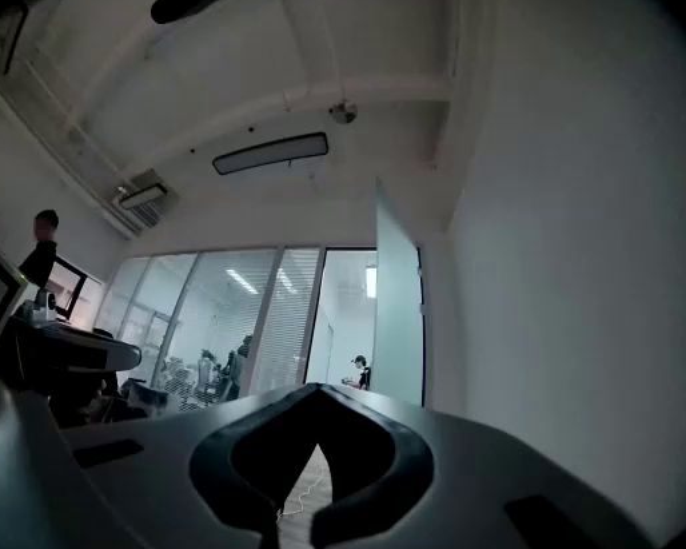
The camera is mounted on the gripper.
Of the surface at (490, 377) and the surface at (170, 317), which lies nearer to the camera?
surface at (490, 377)
Of the surface at (250, 250) and the surface at (350, 178), which lies nearer to the camera?
surface at (250, 250)
Of the surface at (291, 175) and the surface at (266, 126), which lies nearer to the camera?
surface at (266, 126)
How far away from the viewer does the surface at (447, 122) sit? Use feet. Digits only.
6.1
The surface at (170, 317) to the surface at (490, 377), how far? Use feet. Digits only.
9.8
what's the real distance the surface at (350, 178) to the surface at (447, 122)
Use feet. Digits only.
4.3
